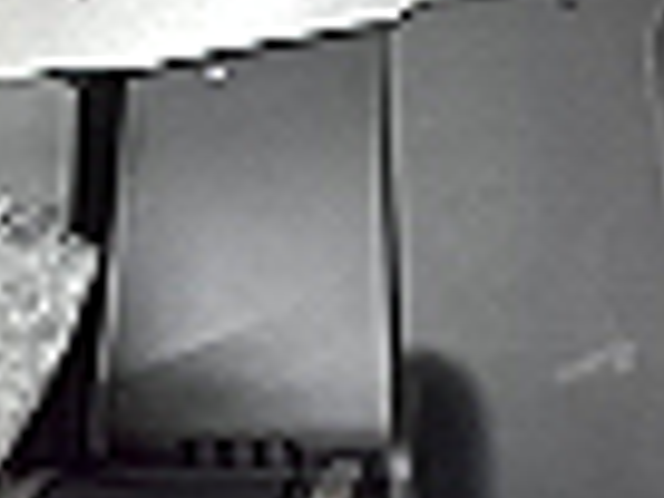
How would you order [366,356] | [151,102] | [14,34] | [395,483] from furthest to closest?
1. [14,34]
2. [151,102]
3. [366,356]
4. [395,483]

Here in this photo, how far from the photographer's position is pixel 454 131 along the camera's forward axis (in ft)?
1.43

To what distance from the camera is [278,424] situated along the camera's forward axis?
18.34 inches

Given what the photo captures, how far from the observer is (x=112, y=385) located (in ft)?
1.68

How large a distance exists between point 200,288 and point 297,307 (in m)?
0.07

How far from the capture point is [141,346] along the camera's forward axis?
51.2 centimetres

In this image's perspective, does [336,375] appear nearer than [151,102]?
Yes

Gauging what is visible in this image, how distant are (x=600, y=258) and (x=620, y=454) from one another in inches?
3.35

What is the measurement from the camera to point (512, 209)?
16.51 inches

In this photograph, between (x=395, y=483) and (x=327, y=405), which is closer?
(x=395, y=483)

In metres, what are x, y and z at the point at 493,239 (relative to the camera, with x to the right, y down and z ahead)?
(0.074, -0.005, 0.419)

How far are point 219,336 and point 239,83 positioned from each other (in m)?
0.16

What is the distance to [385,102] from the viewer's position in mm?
479

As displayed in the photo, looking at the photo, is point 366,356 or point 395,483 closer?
point 395,483

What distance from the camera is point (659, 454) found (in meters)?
0.39

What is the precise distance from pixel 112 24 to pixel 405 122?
0.44 metres

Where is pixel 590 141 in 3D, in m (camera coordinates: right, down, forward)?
(0.117, -0.049, 0.416)

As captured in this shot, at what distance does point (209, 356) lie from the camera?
49.6cm

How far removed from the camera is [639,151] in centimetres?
40.9

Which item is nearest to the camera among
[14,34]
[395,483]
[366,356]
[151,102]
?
[395,483]

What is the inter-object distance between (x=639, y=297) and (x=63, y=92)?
0.35 metres

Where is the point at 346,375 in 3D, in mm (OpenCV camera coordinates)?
(7, 66, 458)

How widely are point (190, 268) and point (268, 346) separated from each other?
7.3 centimetres
